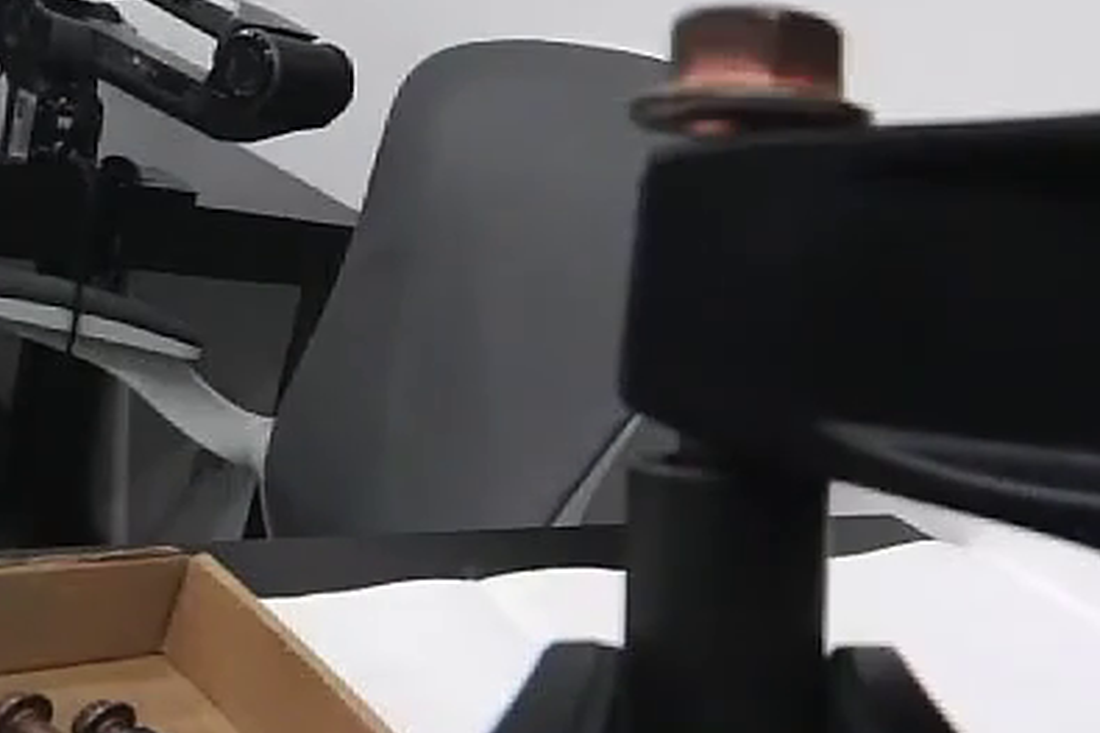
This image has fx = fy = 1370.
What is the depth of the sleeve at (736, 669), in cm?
11.1
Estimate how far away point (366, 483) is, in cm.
115.2
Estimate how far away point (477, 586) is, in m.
0.65
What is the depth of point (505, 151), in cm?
115.1
